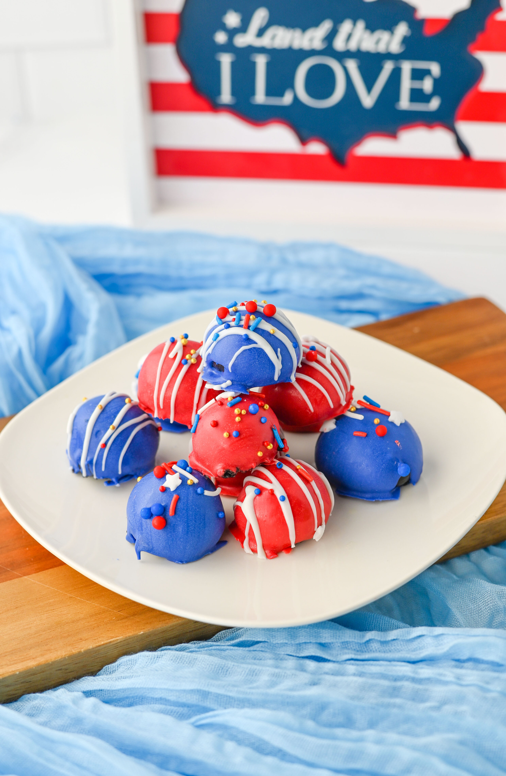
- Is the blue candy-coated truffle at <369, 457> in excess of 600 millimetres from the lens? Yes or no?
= no
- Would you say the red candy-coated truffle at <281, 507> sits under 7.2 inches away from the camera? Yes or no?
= no
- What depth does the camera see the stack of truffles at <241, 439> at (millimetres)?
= 385
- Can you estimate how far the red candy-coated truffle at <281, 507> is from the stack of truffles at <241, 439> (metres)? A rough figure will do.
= 0.03
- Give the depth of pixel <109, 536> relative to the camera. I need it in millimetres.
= 393
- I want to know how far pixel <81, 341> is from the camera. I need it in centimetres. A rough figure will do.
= 55
